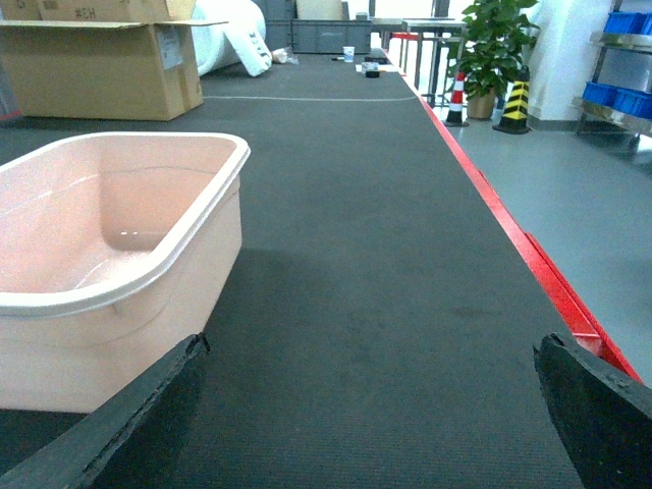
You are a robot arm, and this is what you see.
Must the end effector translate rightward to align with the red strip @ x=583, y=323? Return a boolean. True
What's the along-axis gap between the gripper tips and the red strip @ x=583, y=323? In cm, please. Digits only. 26.9
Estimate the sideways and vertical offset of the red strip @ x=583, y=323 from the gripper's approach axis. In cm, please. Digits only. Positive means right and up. [25.8, -21.5]
